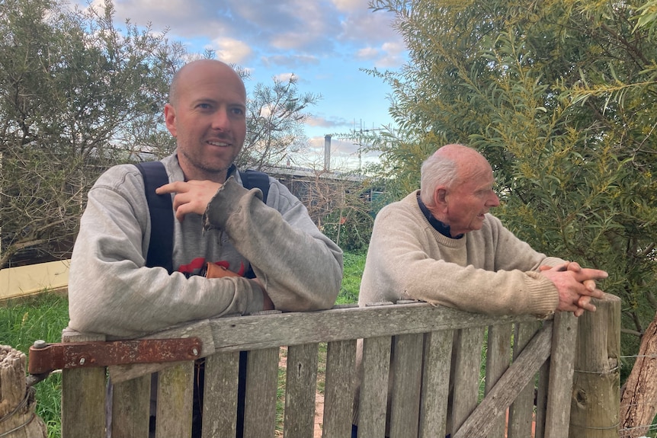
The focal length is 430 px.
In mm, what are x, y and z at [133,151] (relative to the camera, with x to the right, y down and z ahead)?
(-2836, -988, 6230)

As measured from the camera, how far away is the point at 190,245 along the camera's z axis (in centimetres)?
154

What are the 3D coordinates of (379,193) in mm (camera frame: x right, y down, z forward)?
(1012, -510, 8414)

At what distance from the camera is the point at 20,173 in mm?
5176

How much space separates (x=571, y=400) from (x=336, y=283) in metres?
1.48

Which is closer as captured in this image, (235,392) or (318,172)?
(235,392)

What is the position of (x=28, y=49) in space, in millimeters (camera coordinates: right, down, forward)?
(-3785, -2135, 5398)

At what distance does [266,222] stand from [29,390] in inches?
31.6

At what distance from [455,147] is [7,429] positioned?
6.74 ft

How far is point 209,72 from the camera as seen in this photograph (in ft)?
5.19

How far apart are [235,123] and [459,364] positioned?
4.57 feet

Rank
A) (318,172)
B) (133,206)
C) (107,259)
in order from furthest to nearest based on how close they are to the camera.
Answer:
(318,172) → (133,206) → (107,259)

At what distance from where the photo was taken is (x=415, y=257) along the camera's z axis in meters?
1.85

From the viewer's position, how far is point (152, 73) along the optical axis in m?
6.67

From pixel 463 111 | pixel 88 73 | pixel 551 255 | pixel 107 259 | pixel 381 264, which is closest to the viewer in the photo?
pixel 107 259

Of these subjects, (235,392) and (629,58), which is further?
(629,58)

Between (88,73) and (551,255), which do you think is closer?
(551,255)

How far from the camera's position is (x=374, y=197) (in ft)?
37.8

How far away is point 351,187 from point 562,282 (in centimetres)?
944

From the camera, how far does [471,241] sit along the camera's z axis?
228cm

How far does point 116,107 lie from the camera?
6.23 m

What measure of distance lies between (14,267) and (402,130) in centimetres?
568

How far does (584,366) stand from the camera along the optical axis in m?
2.11
